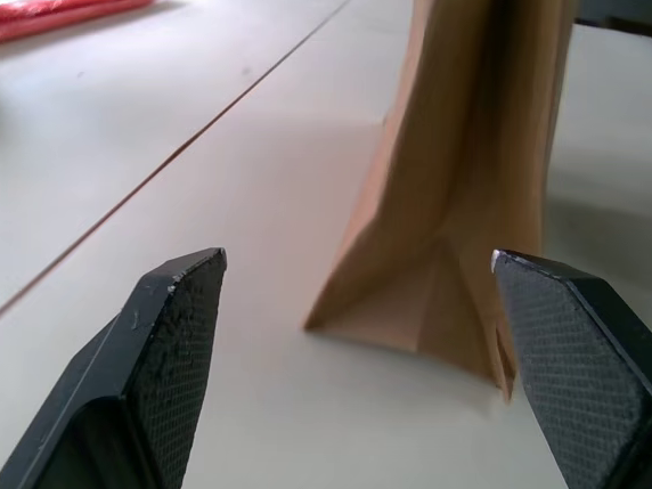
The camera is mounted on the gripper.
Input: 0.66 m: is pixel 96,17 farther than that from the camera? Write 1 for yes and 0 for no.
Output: 0
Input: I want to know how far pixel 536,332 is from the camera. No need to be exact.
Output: It's roughly 9 cm from the lens.
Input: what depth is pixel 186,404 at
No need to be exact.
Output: Roughly 7 cm from the viewpoint.
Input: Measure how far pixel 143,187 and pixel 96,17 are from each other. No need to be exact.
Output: The distance is about 28 cm.
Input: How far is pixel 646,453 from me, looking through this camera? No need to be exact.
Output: It's roughly 6 cm from the lens.
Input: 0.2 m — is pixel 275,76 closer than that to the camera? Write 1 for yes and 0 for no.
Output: 0
